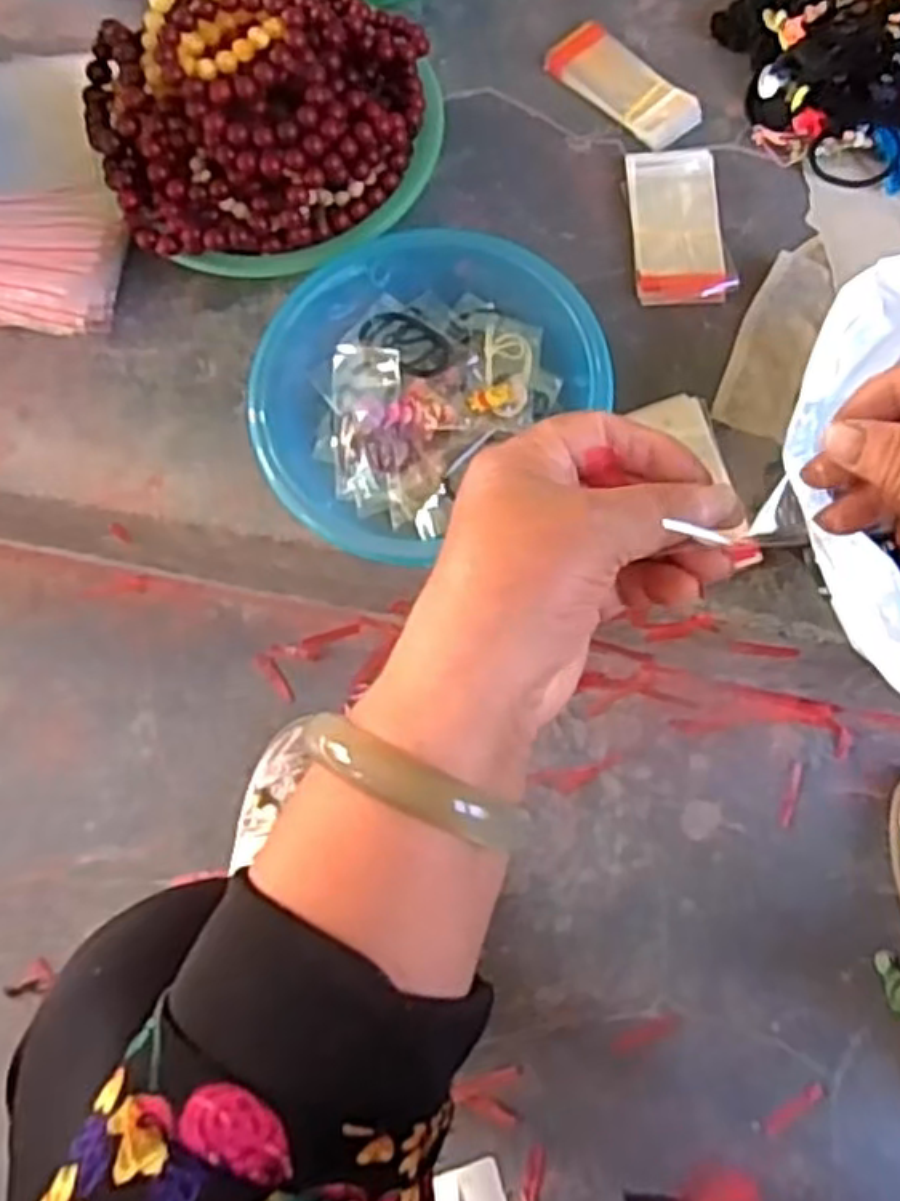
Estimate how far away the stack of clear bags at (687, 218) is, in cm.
74.3
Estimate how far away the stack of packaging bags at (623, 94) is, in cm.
78.8
